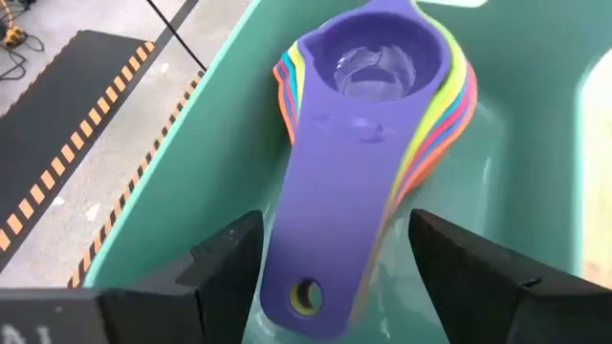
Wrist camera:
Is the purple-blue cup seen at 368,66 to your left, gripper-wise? no
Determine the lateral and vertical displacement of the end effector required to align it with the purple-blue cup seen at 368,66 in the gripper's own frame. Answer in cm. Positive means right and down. 1.2, -5.4
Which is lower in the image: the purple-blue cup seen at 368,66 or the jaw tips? the jaw tips
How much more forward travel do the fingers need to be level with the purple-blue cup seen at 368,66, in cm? 2.6
